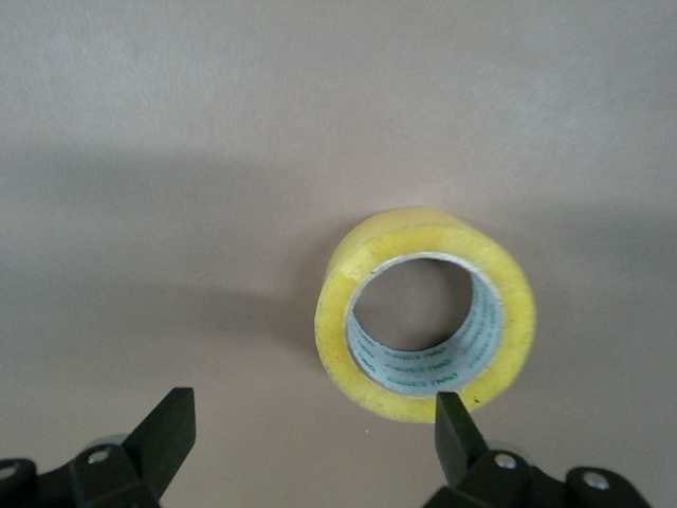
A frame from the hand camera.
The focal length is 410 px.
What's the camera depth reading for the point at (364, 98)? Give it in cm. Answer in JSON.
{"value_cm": 22.1}
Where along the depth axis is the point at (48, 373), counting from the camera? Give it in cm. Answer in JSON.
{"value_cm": 27.2}
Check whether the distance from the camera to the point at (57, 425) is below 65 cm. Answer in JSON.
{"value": true}
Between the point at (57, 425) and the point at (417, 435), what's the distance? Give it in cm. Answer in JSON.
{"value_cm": 24.9}
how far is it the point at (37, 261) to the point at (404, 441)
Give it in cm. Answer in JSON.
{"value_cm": 26.3}
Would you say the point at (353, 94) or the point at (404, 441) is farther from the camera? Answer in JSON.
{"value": "point at (404, 441)"}
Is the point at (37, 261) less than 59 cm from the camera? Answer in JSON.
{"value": true}
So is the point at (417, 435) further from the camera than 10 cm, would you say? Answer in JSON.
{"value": true}
